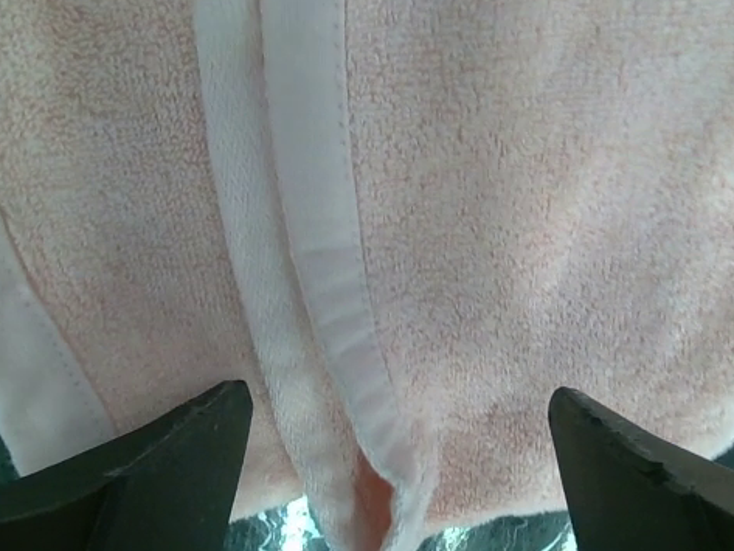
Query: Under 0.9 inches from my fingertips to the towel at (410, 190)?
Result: no
